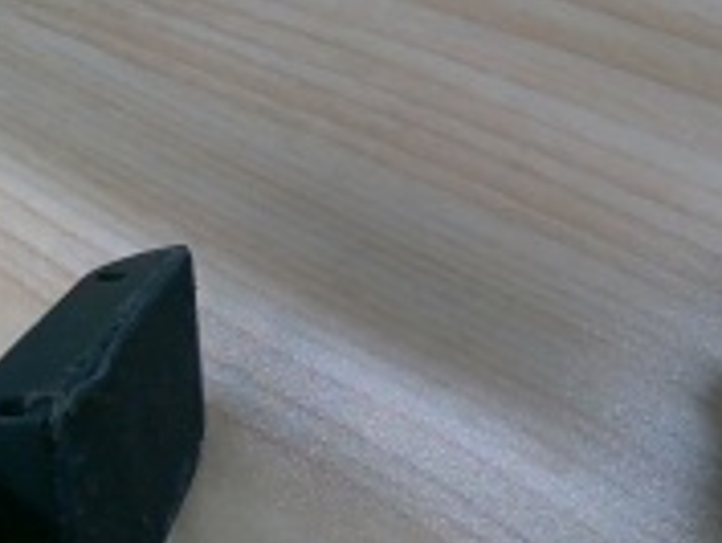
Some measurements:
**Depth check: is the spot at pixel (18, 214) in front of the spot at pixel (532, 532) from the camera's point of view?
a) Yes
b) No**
b)

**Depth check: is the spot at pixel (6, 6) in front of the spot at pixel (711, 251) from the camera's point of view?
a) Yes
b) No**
b)

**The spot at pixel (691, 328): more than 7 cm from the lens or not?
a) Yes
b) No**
a)

